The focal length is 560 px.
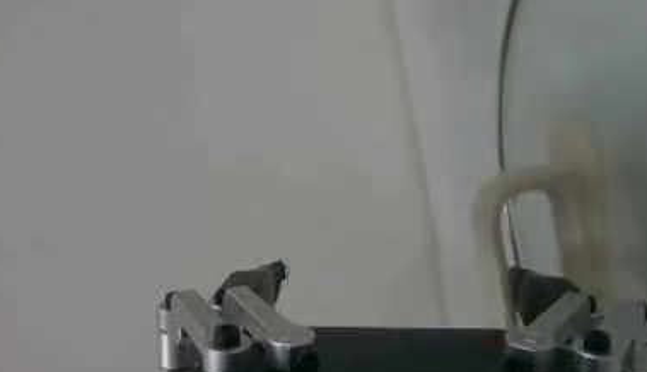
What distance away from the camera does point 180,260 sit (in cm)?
60.1

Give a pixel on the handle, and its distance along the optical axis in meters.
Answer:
[577,190], 0.281 meters

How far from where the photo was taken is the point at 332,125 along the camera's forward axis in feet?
1.927

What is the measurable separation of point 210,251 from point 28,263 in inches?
7.19

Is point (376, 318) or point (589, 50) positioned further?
point (376, 318)

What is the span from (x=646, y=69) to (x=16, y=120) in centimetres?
58.2

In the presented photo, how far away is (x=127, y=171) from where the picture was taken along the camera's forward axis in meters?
0.594

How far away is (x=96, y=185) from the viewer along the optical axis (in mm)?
595

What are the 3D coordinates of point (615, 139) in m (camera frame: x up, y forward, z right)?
(0.020, 0.233, 0.127)

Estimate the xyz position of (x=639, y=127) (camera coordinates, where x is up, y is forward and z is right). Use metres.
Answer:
(0.023, 0.214, 0.128)

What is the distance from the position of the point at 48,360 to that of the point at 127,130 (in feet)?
0.810

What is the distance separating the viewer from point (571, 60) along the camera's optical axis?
253 millimetres

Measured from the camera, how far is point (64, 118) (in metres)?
0.590

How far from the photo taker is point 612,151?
0.780ft

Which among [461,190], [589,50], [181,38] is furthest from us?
[181,38]

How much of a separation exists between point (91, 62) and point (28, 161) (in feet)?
0.388

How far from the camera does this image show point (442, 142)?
1.619 feet

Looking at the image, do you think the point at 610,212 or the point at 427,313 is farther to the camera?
the point at 427,313
